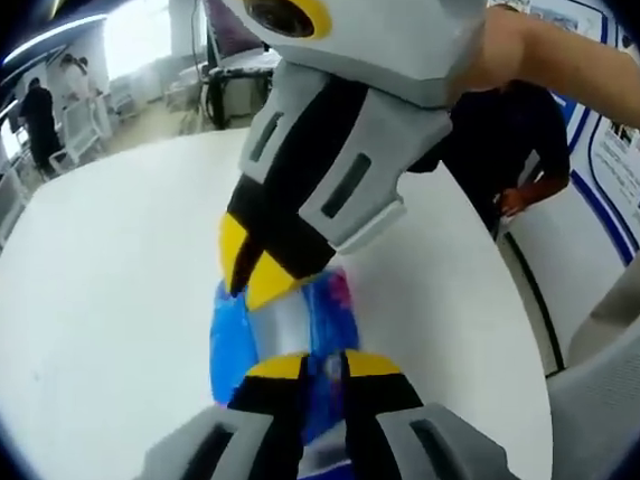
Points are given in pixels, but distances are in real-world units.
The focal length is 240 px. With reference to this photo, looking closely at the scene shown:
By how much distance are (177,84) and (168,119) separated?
1.35m

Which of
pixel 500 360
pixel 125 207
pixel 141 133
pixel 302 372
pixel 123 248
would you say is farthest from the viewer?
pixel 141 133

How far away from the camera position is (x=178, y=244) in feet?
0.72

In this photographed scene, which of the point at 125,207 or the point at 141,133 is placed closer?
the point at 125,207

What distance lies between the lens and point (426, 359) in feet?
0.52

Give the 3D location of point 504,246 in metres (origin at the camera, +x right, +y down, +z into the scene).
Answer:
(1.283, 0.036, 1.285)

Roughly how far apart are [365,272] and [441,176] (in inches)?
9.10

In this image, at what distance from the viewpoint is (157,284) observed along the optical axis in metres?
0.19

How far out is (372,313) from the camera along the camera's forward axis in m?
0.18

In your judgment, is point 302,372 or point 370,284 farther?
point 370,284

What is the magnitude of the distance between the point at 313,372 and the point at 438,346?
0.12m

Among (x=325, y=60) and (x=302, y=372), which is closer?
(x=325, y=60)

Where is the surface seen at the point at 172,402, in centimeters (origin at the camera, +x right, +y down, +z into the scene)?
(-11.5, 12.3, 12.3)

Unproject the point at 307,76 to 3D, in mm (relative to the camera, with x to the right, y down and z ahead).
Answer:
(-6, -69, 82)

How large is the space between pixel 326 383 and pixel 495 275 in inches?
9.08

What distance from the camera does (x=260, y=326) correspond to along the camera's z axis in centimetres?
11.6

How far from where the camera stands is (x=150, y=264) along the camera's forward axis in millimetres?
200

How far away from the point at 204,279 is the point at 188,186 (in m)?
0.16

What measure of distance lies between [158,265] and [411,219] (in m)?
0.28

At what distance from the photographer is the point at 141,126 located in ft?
7.85

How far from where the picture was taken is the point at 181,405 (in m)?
0.12

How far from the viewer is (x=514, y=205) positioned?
55.9 centimetres

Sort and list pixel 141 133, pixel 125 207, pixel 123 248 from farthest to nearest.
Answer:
1. pixel 141 133
2. pixel 125 207
3. pixel 123 248
